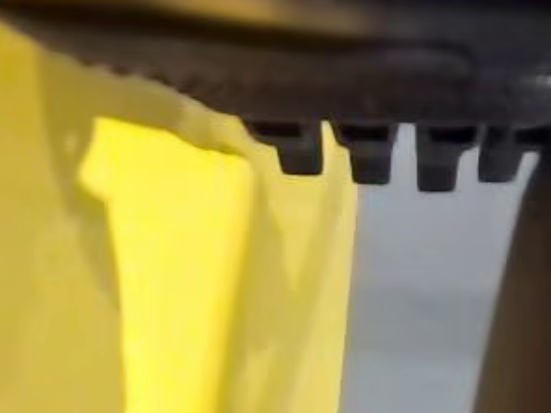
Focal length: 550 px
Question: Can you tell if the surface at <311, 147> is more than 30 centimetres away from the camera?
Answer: No

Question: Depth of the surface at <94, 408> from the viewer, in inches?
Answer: 4.0 inches from the camera.

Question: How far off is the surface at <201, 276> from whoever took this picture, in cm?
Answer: Around 12.2 centimetres.

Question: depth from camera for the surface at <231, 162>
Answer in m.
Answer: About 0.131 metres.

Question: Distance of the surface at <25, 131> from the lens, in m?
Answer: Around 0.089 metres.

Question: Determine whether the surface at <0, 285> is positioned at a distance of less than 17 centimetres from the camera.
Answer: Yes

